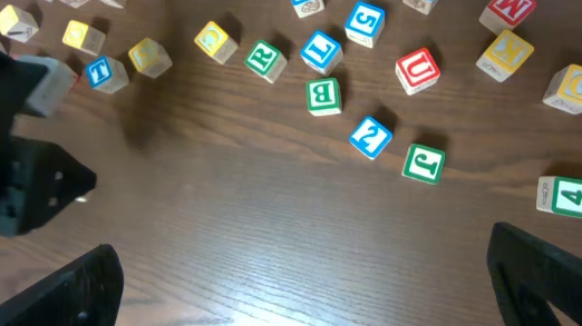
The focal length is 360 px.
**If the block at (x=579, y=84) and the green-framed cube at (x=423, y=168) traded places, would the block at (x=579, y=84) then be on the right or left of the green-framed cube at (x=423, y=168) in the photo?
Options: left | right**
left

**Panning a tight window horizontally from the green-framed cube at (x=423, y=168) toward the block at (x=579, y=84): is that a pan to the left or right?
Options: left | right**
right

